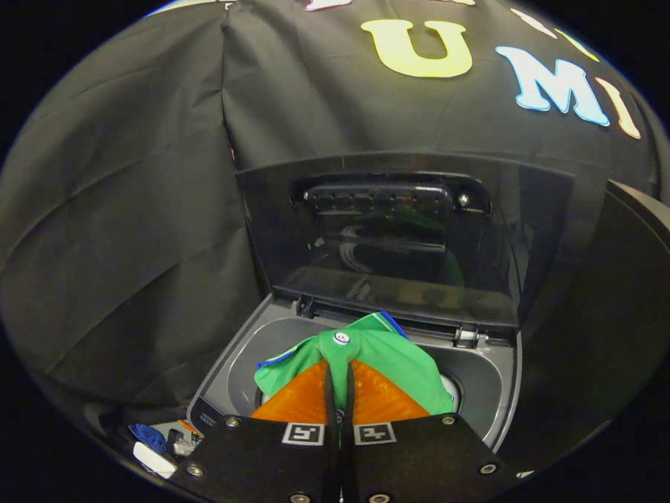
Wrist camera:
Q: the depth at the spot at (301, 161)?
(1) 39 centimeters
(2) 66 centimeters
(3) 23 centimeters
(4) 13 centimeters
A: 3
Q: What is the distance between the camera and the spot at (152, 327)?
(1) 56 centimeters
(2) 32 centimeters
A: 1
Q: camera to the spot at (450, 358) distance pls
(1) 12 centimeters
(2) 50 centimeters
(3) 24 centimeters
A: 3
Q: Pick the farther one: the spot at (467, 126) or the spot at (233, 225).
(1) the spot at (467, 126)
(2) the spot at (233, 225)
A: 2
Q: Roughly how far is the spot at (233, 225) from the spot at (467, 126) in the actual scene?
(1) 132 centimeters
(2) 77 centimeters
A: 2
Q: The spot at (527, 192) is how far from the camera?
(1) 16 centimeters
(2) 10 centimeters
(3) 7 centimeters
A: 1
